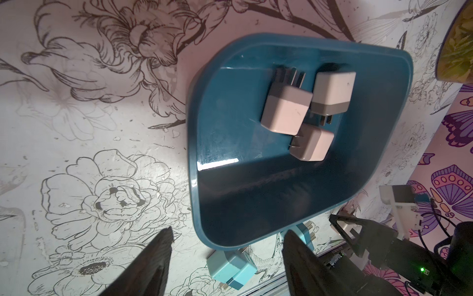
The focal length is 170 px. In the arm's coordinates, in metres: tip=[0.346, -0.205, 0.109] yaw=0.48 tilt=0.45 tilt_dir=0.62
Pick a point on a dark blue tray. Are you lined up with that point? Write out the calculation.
Dark blue tray: pixel (261, 191)
Where the gripper would land: (189, 161)
Gap right in the image ≈ 0.084 m
Gap up in the image ≈ -0.051 m
Image right, in the arm's axes = (cos(yaw), sin(yaw)) = (cos(0.48), sin(0.48)) = (0.887, 0.462)
Image up, in the arm's axes = (-sin(yaw), cos(yaw)) = (-0.462, 0.887)
Move = gap right × image right + gap up × image up = 0.084 × (0.887, 0.462) + (-0.051) × (-0.462, 0.887) = (0.098, -0.006) m
Target = tip + move = (0.346, -0.205) + (0.098, -0.006) = (0.444, -0.211) m
Length of the move = √(0.098² + (-0.006)²) = 0.098 m
Lined up (within 0.02 m)? 0.098 ≥ 0.02, so no
